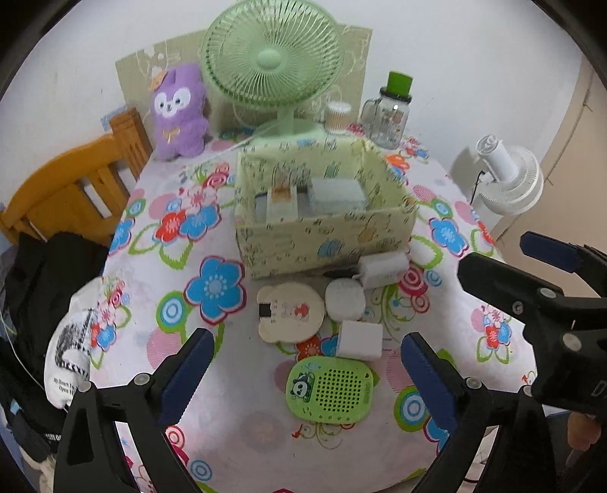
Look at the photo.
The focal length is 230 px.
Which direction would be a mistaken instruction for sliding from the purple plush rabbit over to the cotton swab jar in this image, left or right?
left
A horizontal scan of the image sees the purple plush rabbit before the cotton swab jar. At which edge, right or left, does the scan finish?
right
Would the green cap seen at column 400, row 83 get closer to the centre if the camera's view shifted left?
no
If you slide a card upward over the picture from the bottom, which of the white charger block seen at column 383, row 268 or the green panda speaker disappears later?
the white charger block
